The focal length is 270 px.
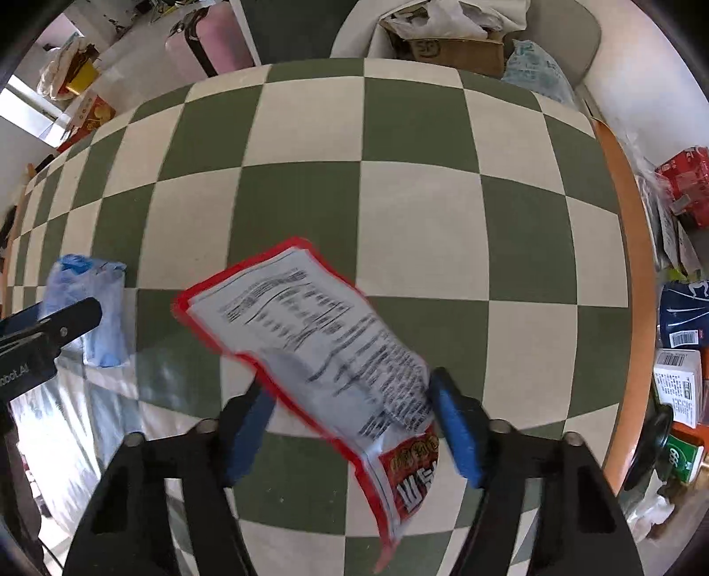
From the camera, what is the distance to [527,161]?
0.468 ft

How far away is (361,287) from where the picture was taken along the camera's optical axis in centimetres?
14.2

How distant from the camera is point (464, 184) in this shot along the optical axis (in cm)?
14.3

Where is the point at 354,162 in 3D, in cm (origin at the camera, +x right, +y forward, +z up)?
(0.1, 14.5, 8.3)

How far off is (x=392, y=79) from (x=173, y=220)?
18.3 centimetres

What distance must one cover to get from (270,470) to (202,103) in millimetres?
273

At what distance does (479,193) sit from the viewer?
14.3 centimetres

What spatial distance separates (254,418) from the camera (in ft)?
0.265

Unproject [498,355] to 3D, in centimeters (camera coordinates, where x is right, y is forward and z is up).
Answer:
(8.3, 13.9, -2.9)

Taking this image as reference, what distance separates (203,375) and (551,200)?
253 millimetres

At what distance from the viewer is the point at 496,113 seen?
0.145 metres

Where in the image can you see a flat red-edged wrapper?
(319, 346)

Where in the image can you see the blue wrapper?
[108, 325]

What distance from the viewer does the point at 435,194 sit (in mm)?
143

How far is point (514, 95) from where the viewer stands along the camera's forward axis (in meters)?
0.145

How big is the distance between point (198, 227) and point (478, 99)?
217mm
